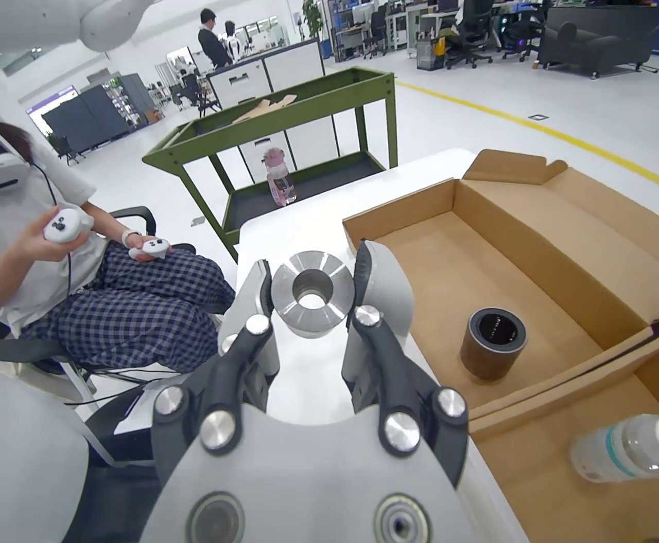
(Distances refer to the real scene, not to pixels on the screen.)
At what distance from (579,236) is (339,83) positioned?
89.6 cm

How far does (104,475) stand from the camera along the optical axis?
1.610 feet

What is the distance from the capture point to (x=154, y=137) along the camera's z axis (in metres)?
4.41

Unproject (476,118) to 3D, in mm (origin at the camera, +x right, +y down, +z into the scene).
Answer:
(1442, -1272, 2118)

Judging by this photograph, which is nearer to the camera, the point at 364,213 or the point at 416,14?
the point at 364,213

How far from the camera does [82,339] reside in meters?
0.57

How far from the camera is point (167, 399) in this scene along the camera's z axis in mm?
69

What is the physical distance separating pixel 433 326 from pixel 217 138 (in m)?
0.68

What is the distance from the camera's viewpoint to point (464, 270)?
1.183 feet

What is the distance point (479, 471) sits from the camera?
0.490ft

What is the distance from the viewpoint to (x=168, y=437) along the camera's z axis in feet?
0.20

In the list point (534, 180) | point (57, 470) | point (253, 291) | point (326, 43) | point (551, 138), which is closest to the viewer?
point (253, 291)

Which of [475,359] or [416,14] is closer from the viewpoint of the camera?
[475,359]

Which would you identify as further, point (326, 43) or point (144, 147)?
point (326, 43)

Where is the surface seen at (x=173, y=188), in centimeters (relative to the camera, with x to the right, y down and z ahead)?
(-156.3, -77.1, 269.6)

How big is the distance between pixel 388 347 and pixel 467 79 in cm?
405.9

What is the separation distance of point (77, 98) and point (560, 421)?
21.364ft

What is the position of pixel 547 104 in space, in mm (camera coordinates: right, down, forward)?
(2023, -1351, 1958)

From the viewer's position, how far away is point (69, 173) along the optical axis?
626mm

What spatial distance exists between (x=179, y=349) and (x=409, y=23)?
574.4 centimetres

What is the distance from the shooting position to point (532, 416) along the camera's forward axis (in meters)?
0.21

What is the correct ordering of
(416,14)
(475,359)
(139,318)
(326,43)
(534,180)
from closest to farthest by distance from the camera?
(475,359), (534,180), (139,318), (416,14), (326,43)

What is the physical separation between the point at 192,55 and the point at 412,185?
6.12 meters
